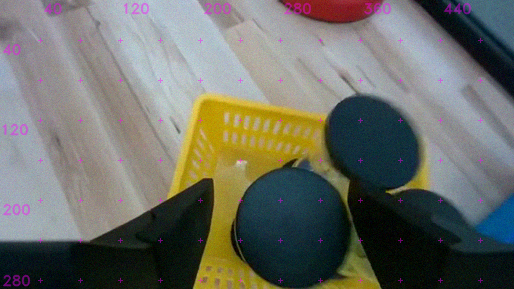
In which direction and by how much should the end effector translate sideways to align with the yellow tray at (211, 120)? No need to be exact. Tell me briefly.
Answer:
42 millimetres to the left.
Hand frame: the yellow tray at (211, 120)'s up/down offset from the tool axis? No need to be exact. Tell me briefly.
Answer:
I'd say 10 millimetres up.
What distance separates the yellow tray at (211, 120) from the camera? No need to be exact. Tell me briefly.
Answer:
Close to 176 millimetres.
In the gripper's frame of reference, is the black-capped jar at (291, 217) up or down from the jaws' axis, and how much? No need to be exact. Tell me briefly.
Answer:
I'd say 5 millimetres down.
